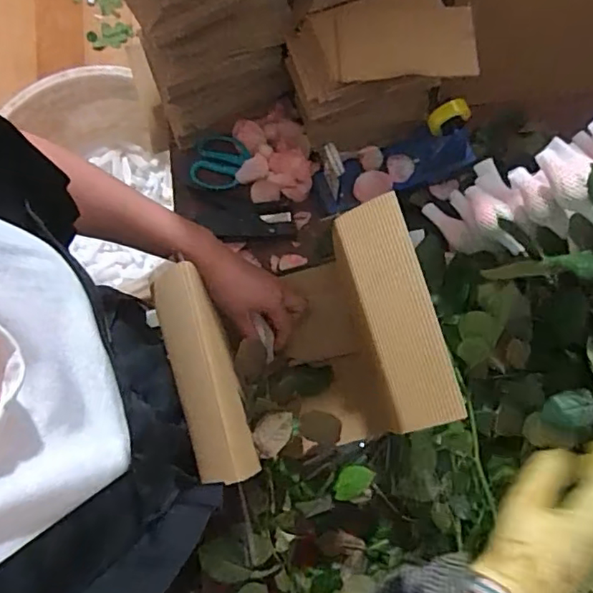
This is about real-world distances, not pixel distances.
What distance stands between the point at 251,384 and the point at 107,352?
338 millimetres

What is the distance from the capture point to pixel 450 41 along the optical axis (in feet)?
1.986

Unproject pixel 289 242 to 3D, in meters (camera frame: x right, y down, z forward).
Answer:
(-0.009, -0.070, 0.746)

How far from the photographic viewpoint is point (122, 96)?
145.0 centimetres

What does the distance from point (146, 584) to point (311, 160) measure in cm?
59.2

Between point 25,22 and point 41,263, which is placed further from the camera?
point 25,22

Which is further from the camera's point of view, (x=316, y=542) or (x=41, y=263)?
(x=316, y=542)

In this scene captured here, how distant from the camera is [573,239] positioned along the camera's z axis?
0.560 m

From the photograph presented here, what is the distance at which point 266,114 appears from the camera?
77.9cm

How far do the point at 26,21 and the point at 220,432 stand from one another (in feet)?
6.226

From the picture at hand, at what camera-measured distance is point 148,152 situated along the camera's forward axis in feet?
4.911

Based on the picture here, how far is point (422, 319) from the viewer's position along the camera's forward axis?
518mm

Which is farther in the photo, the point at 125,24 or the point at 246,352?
the point at 125,24

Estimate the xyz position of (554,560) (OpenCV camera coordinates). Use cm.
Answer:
(17.6, 18.0, 39.1)

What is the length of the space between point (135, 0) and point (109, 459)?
1.460 ft

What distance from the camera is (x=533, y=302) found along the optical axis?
0.592 metres

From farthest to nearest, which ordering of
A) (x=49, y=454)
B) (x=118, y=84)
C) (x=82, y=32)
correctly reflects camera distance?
(x=82, y=32) → (x=118, y=84) → (x=49, y=454)

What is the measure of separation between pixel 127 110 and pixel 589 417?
132.4cm

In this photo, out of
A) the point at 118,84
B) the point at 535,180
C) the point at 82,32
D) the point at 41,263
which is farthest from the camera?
the point at 82,32

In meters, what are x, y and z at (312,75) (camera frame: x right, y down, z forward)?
(0.017, -0.237, 0.613)

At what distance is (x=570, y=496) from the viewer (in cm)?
43.3

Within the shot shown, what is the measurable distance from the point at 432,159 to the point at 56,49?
1.618 meters

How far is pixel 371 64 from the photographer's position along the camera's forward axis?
0.590 metres
